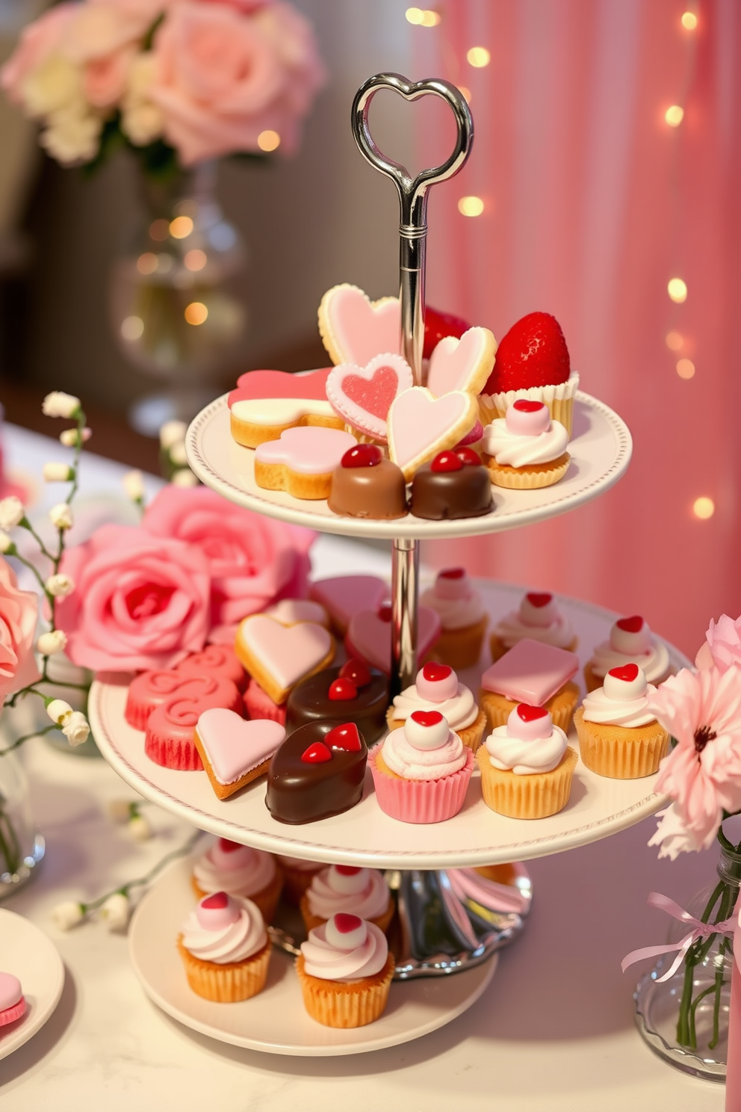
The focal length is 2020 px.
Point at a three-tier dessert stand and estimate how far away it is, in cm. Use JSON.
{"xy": [364, 827], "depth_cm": 84.4}
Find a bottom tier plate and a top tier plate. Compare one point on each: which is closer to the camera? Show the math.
Bottom tier plate: at (282, 991), depth ≈ 92.0 cm
Top tier plate: at (509, 505), depth ≈ 83.5 cm
Comparison: 83.5 < 92.0
Closer to the camera: top tier plate
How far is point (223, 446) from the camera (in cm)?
88.9
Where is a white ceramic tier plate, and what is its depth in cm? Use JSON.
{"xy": [364, 817], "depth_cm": 85.2}
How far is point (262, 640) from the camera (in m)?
0.936
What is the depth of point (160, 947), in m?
0.937
